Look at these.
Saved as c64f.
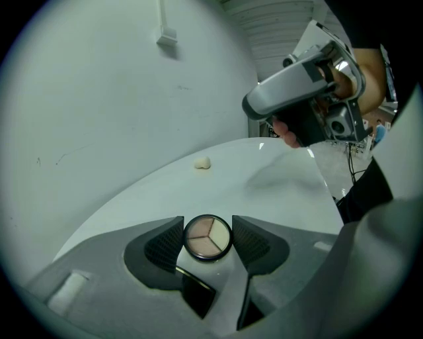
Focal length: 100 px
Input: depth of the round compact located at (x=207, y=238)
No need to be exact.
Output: 3 inches from the camera.
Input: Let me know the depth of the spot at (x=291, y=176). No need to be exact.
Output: That's 9 inches.
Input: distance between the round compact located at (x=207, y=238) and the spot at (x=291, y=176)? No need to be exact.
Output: About 10 inches, straight-line.
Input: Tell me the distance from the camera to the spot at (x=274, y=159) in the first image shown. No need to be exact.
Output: Around 12 inches.
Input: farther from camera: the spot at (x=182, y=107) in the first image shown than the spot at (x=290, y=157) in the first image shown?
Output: Yes
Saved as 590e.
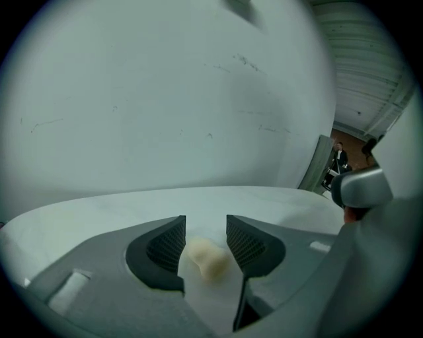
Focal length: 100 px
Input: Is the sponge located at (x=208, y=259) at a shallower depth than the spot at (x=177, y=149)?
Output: Yes
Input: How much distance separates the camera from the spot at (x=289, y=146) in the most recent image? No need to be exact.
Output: Somewhere near 15 inches.
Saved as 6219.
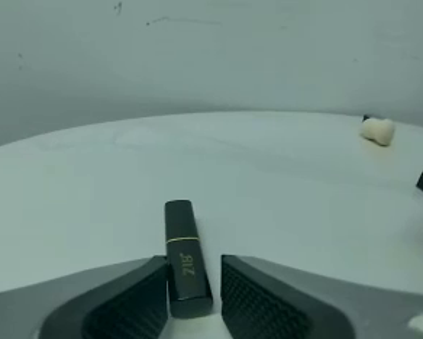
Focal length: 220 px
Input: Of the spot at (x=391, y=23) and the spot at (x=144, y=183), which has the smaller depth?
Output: That would be the spot at (x=144, y=183).
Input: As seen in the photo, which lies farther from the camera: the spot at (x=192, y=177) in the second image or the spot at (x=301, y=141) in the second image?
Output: The spot at (x=301, y=141) in the second image is more distant.
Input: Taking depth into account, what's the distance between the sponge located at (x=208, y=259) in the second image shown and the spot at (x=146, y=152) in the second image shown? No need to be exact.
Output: That's roughly 8 inches.
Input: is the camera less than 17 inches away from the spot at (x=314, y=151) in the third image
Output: Yes
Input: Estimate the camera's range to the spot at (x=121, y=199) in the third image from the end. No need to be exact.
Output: Close to 9 inches.
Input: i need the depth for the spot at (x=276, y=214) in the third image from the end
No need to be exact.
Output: The spot at (x=276, y=214) in the third image from the end sits about 6 inches away.
